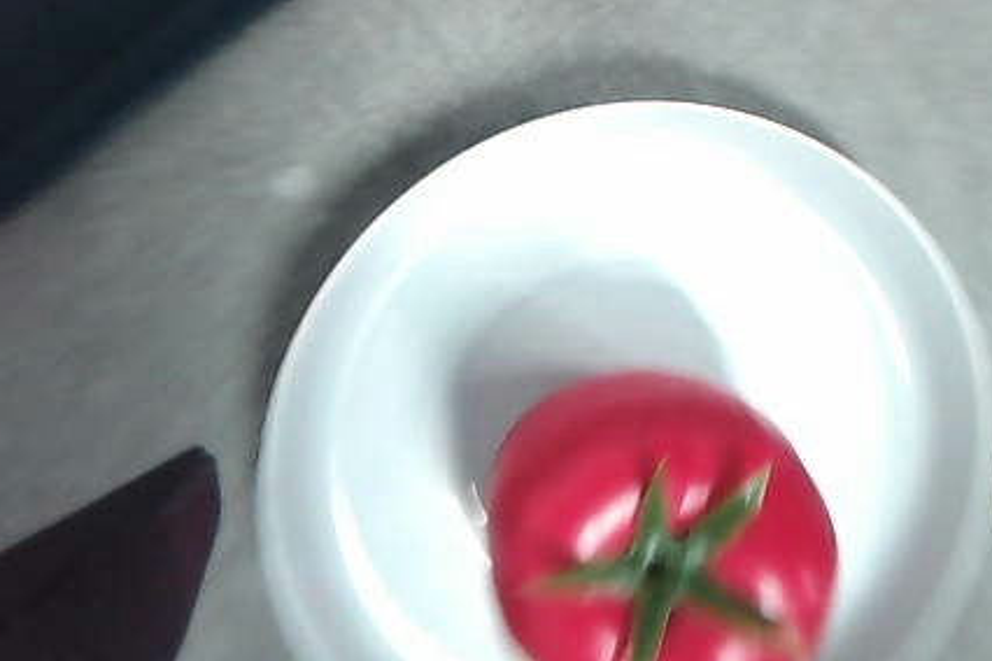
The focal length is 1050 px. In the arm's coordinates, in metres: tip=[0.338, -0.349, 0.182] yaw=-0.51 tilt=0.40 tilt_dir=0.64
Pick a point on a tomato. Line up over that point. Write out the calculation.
Tomato: pixel (662, 545)
Where the gripper would land: (520, 335)
Error right in the picture ~ 0.026 m
Error up in the picture ~ -0.040 m
Picture right, in the arm's axes = (cos(yaw), sin(yaw)) = (cos(-0.51), sin(-0.51)) = (0.873, -0.488)
Picture up, in the arm's axes = (-sin(yaw), cos(yaw)) = (0.488, 0.873)
Move = error right * picture right + error up * picture up = 0.026 * (0.873, -0.488) + (-0.040) * (0.488, 0.873) = (0.003, -0.048) m
Target = tip + move = (0.338, -0.349) + (0.003, -0.048) = (0.341, -0.397) m
Distance to move = sqrt(0.003**2 + (-0.048)**2) = 0.048 m
Lined up before the move (within 0.02 m)? 0.048 >= 0.02, so no
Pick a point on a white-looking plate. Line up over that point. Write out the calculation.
White-looking plate: pixel (874, 266)
Where the gripper would land: (520, 335)
Error right in the picture ~ 0.094 m
Error up in the picture ~ 0.017 m
Picture right, in the arm's axes = (cos(yaw), sin(yaw)) = (cos(-0.51), sin(-0.51)) = (0.873, -0.488)
Picture up, in the arm's axes = (-sin(yaw), cos(yaw)) = (0.488, 0.873)
Move = error right * picture right + error up * picture up = 0.094 * (0.873, -0.488) + 0.017 * (0.488, 0.873) = (0.090, -0.031) m
Target = tip + move = (0.338, -0.349) + (0.090, -0.031) = (0.428, -0.380) m
Distance to move = sqrt(0.090**2 + (-0.031)**2) = 0.095 m
Lined up before the move (within 0.02 m)? 0.095 >= 0.02, so no
